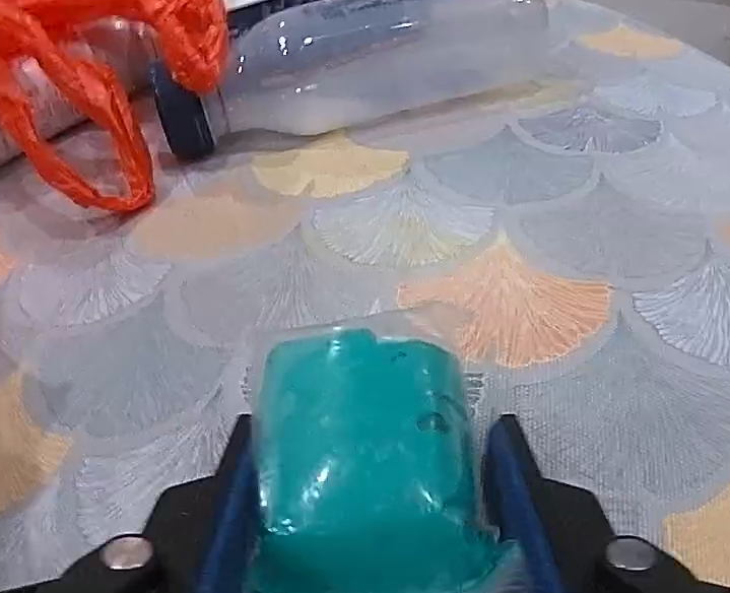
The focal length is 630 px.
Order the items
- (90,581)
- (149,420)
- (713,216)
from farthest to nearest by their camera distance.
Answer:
(713,216) → (149,420) → (90,581)

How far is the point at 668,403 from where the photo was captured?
12.9 centimetres

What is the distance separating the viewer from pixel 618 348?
143 millimetres

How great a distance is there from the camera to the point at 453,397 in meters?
0.108

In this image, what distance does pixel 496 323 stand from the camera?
15.5cm

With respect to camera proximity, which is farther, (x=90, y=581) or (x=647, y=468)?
(x=647, y=468)

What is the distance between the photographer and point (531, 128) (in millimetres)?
229

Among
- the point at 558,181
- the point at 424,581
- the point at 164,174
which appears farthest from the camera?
the point at 164,174

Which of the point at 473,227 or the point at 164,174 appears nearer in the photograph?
the point at 473,227

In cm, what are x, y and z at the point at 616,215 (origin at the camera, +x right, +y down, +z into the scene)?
(7.8, -2.5, 18.3)

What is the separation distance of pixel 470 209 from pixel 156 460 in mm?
119

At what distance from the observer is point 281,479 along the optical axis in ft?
0.320

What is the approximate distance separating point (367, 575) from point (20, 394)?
4.45 inches

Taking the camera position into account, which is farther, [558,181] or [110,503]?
[558,181]

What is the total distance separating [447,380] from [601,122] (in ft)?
0.539

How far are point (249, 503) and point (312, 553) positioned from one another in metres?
0.013

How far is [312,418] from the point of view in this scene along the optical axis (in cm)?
10.3

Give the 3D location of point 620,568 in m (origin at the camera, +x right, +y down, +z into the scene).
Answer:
(0.033, 0.036, 0.071)

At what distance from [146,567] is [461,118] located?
8.18 inches

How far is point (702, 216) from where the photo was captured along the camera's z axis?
0.178 meters

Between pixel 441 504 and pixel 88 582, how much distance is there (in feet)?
0.174

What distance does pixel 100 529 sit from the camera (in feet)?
0.391

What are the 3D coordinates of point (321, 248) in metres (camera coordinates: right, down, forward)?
(-0.013, -0.014, 0.185)
